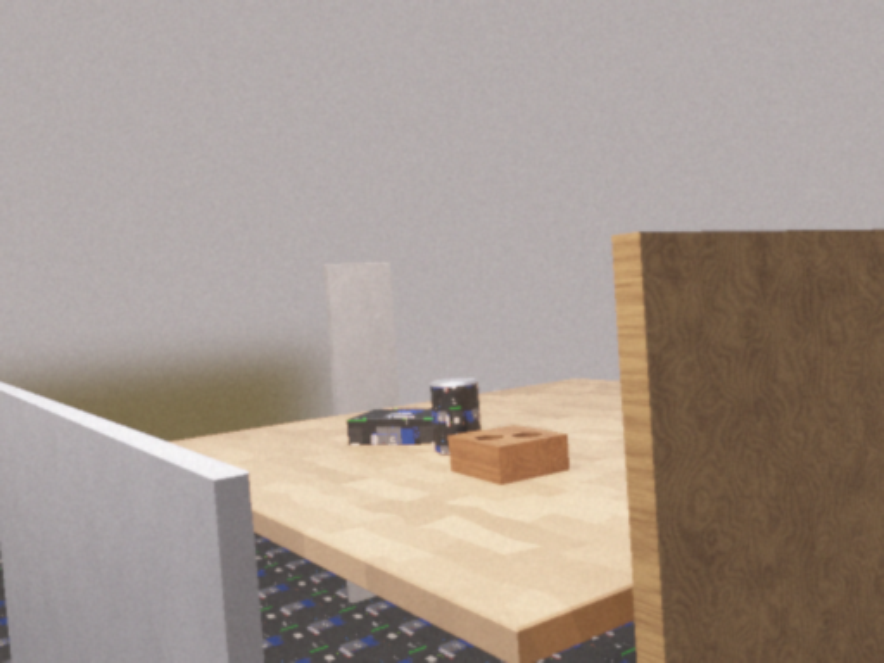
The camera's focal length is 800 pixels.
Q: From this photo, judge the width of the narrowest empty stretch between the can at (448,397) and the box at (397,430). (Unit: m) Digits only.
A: 0.03
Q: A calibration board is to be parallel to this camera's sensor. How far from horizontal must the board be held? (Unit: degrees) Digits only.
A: 88
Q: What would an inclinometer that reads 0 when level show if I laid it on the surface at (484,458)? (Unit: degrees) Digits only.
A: 90
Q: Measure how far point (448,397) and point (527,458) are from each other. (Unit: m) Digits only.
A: 0.21
